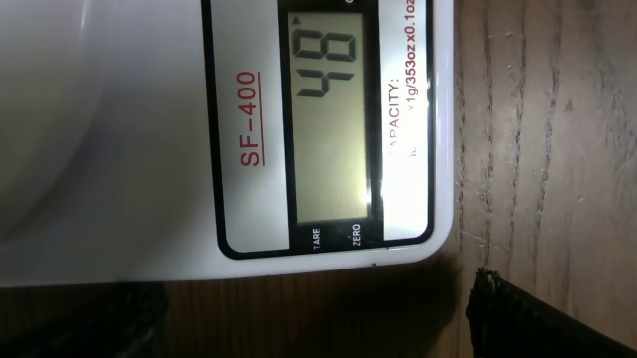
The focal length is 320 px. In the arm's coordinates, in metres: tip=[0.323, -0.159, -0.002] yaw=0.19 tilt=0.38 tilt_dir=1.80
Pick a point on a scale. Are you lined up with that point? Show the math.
Scale: at (257, 164)
Spot straight below the gripper: (317, 280)
Offset right in the picture: about -0.015 m
Offset up in the picture: about 0.039 m
Picture right, in the arm's axes = (cos(yaw), sin(yaw)) = (cos(0.19), sin(0.19)) = (0.982, 0.189)
Picture up, in the arm's axes = (-sin(yaw), cos(yaw)) = (-0.189, 0.982)
Move = offset right * picture right + offset up * picture up = -0.015 * (0.982, 0.189) + 0.039 * (-0.189, 0.982) = (-0.022, 0.035) m
Target = tip + move = (0.323, -0.159) + (-0.022, 0.035) = (0.301, -0.124) m
Length of the move = sqrt((-0.022)^2 + 0.035^2) = 0.041 m
Lined up (within 0.02 m)? 0.041 >= 0.02, so no
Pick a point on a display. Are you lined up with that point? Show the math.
Display: at (325, 34)
Spot straight below the gripper: (317, 280)
Offset right in the picture: about 0.002 m
Offset up in the picture: about 0.072 m
Picture right, in the arm's axes = (cos(yaw), sin(yaw)) = (cos(0.19), sin(0.19)) = (0.982, 0.189)
Picture up, in the arm's axes = (-sin(yaw), cos(yaw)) = (-0.189, 0.982)
Move = offset right * picture right + offset up * picture up = 0.002 * (0.982, 0.189) + 0.072 * (-0.189, 0.982) = (-0.012, 0.071) m
Target = tip + move = (0.323, -0.159) + (-0.012, 0.071) = (0.311, -0.088) m
Length of the move = sqrt((-0.012)^2 + 0.071^2) = 0.072 m
Lined up (within 0.02 m)? 0.072 >= 0.02, so no
